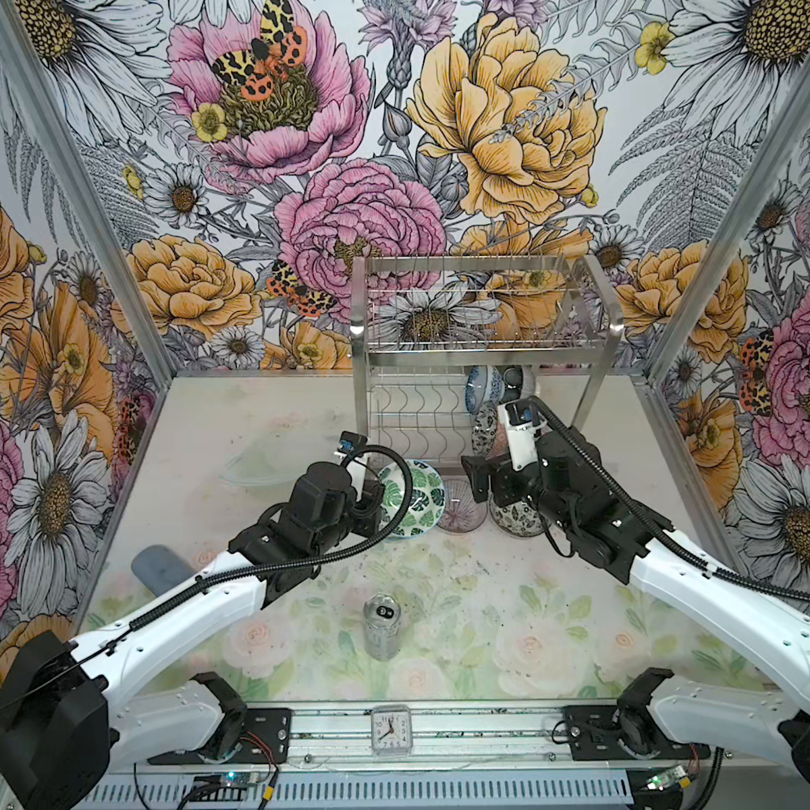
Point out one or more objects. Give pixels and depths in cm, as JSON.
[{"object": "silver drink can", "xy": [382, 611], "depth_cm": 72.8}, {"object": "small white clock", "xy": [391, 727], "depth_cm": 74.3}]
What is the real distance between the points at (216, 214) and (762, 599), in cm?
99.6
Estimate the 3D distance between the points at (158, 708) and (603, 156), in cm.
104.8
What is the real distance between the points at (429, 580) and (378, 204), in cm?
69.2
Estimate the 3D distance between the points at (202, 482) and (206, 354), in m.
0.348
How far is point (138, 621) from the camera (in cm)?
46.6
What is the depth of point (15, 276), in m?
0.762
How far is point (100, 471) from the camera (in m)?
0.991
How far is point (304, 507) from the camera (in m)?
0.596
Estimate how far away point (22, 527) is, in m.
0.779
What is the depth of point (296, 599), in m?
0.882
